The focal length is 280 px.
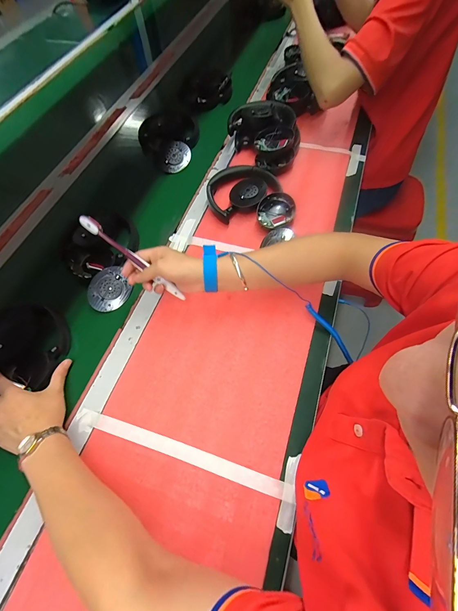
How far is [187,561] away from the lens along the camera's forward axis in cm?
25.5

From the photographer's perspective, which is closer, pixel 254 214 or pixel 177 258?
pixel 177 258

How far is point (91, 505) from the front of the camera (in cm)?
28.7

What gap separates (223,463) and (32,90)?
3.887ft

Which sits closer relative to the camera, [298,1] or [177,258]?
[177,258]

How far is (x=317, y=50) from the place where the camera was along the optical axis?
1.813 ft

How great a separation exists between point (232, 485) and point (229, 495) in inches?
0.43

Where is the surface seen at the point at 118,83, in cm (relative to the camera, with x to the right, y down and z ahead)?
(-72.3, -145.3, 181.3)

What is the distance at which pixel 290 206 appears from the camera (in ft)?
1.82

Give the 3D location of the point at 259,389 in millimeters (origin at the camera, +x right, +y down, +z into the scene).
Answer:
(46, 124, 411)

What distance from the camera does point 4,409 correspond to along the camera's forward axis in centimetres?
37.2

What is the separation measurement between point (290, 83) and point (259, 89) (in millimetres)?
121

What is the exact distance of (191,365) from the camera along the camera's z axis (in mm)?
431

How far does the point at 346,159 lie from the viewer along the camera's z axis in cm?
64.2

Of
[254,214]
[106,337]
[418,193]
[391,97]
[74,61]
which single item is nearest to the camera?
[106,337]

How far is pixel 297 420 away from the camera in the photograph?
15.67 inches

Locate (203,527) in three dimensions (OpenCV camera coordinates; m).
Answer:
(-0.031, 0.271, 0.339)

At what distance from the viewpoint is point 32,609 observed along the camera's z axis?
1.039 feet

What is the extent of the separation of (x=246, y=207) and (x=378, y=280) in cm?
30.7

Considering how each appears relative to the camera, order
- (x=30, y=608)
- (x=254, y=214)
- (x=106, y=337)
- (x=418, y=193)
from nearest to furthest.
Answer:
1. (x=30, y=608)
2. (x=106, y=337)
3. (x=254, y=214)
4. (x=418, y=193)

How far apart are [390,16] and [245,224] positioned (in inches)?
16.49

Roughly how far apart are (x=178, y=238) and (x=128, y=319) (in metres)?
0.20

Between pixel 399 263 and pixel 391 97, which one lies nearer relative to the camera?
pixel 399 263
